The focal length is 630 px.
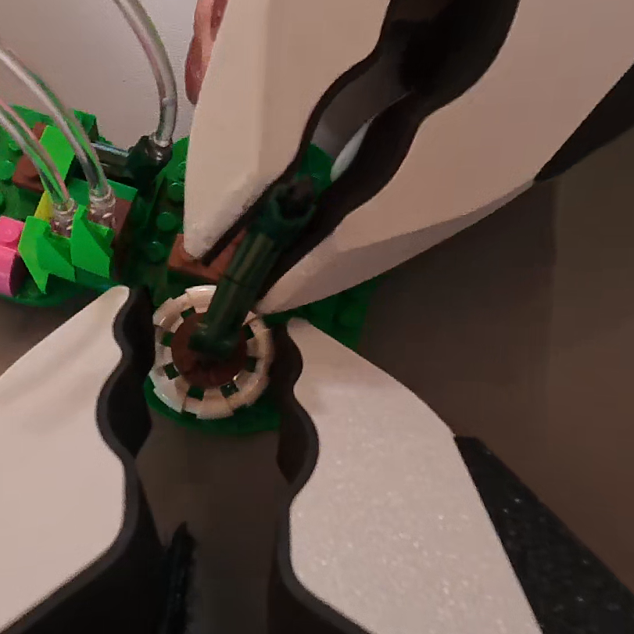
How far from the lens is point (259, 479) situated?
0.469ft

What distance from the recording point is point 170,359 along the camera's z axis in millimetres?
129

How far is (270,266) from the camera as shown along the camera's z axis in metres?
0.11

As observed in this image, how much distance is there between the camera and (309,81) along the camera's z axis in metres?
0.10

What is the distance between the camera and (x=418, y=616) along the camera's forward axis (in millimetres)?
68

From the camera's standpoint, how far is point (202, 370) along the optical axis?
12.7 centimetres

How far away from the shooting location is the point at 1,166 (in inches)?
5.70

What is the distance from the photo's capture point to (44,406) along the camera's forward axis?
0.295 ft

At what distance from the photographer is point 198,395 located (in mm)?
129
